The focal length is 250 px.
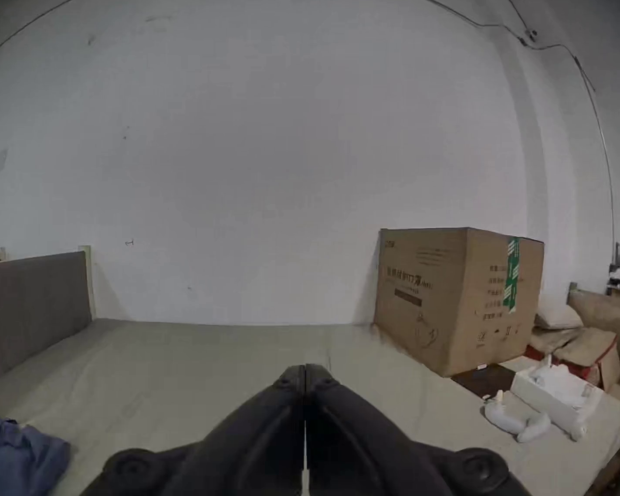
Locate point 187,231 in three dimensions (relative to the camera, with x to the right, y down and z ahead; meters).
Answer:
(-0.566, -0.082, 1.054)

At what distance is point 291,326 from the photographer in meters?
1.154

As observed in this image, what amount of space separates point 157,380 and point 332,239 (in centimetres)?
94.1

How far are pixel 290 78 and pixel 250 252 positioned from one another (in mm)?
926

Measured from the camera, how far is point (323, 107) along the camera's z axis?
3.763 feet

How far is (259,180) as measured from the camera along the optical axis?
1.114m

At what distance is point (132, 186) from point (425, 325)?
1.422 meters

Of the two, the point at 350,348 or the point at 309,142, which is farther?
the point at 309,142

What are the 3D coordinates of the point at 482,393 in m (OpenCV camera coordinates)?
(0.525, 0.423, 0.538)

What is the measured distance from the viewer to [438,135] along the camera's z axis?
1.273m

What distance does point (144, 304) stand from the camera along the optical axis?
3.332 feet

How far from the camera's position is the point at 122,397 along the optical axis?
0.437 m

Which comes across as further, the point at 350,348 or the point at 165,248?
the point at 165,248

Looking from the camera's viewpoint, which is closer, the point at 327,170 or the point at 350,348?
the point at 350,348

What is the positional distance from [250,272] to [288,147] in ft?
2.043

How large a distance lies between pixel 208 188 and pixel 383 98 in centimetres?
105.2

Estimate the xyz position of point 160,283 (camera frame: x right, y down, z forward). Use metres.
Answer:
(-0.710, 0.158, 1.034)

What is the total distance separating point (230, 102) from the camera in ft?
3.477

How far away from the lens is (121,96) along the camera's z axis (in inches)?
36.12

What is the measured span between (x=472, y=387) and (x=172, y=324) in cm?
125.0

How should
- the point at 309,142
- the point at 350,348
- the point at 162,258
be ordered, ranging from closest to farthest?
the point at 350,348, the point at 162,258, the point at 309,142

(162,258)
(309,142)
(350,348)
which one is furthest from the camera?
(309,142)

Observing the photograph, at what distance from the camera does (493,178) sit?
1371mm
